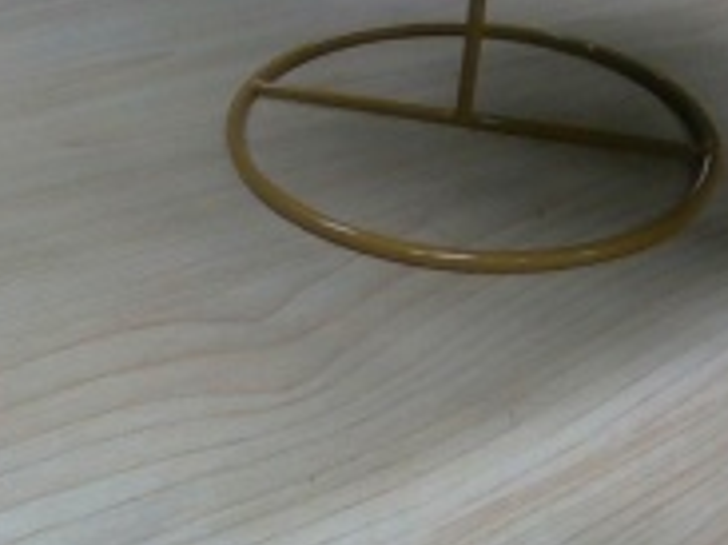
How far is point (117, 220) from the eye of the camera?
0.253m

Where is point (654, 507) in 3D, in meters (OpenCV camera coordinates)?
(0.058, 0.047, 0.179)

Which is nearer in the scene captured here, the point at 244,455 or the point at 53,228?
the point at 244,455

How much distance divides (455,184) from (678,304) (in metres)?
0.075

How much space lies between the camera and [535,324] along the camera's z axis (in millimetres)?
223

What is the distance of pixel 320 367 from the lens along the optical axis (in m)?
0.207

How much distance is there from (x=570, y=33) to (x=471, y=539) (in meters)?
0.252

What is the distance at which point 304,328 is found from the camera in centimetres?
21.9

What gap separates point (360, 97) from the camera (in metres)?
0.308

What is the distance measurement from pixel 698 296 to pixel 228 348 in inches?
4.81

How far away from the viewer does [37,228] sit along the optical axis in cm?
24.9

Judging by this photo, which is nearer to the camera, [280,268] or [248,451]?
[248,451]

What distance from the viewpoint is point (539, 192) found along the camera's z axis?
267mm

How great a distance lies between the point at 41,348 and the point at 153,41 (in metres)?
0.184

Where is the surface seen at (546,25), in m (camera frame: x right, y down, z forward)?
(0.076, -0.104, 0.370)

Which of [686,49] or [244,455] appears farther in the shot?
[686,49]

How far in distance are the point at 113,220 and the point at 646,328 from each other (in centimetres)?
15.1

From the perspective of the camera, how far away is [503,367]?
209mm

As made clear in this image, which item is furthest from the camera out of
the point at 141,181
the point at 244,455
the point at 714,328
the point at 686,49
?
the point at 686,49

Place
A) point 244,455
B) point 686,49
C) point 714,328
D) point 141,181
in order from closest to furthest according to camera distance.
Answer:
point 244,455 < point 714,328 < point 141,181 < point 686,49

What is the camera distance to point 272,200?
0.258 metres

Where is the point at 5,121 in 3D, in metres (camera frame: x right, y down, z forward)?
(-0.129, -0.054, 0.300)

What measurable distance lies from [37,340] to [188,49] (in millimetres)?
173
